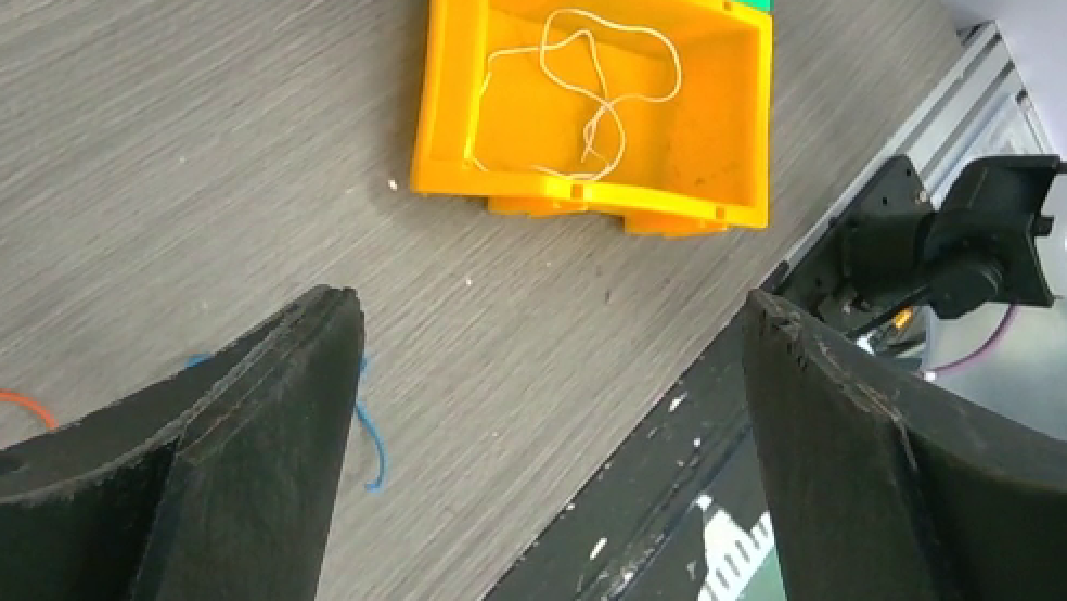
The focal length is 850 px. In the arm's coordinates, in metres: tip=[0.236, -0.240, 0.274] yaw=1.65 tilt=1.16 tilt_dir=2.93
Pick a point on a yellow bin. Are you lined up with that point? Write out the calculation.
Yellow bin: at (597, 83)
Spot straight below the gripper: (216, 339)
Error right in the image ≈ 0.196 m
Error up in the image ≈ 0.147 m
Image right, in the arm's axes = (cos(yaw), sin(yaw)) = (cos(1.65), sin(1.65)) = (-0.079, 0.997)
Image up, in the arm's axes = (-sin(yaw), cos(yaw)) = (-0.997, -0.079)
Move = error right * image right + error up * image up = 0.196 * (-0.079, 0.997) + 0.147 * (-0.997, -0.079) = (-0.162, 0.184) m
New position = tip + move = (0.236, -0.240) + (-0.162, 0.184) = (0.074, -0.056) m
Length of the move = sqrt((-0.162)^2 + 0.184^2) = 0.245 m
Lined up (within 0.02 m)? 0.245 >= 0.02, so no
